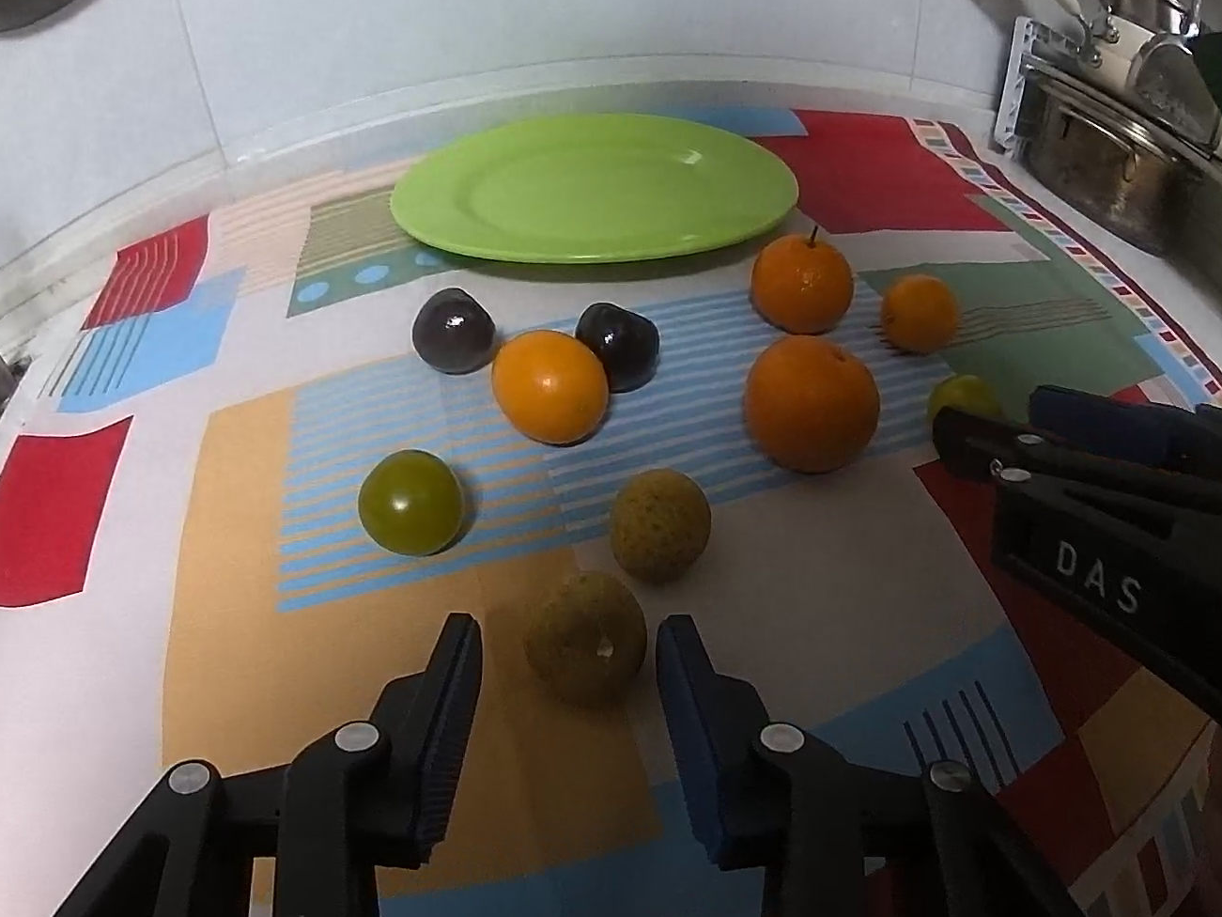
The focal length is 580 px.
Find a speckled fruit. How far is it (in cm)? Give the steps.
Location: (587, 638)
Opposite edges: (540, 678), (640, 607)
Span in the image = √((640 - 540)² + (678 - 607)²) = 123 px
Actual span ≈ 2.6 cm
Depth = focal length × actual span / span in the image = 580 × 2.6 / 123 = 12.3 cm
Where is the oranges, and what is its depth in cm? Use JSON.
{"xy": [811, 404], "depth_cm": 14.3}
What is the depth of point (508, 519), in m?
0.160
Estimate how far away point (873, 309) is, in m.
0.216
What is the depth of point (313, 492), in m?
0.172
